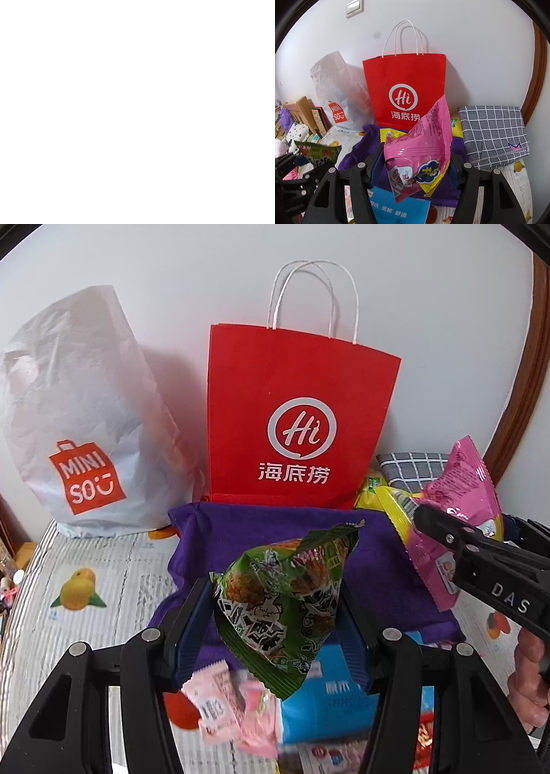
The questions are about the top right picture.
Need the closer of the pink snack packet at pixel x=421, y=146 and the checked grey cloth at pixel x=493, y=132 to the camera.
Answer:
It's the pink snack packet.
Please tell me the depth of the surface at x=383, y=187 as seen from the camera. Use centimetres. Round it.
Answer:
I'd estimate 22 cm.
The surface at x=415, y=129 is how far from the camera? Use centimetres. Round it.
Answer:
Approximately 10 cm.
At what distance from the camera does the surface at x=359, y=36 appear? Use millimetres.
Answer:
Somewhere near 273 mm.
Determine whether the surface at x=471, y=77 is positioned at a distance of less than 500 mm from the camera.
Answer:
yes
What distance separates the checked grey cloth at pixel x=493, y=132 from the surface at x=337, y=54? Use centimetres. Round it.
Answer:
Close to 60 cm.
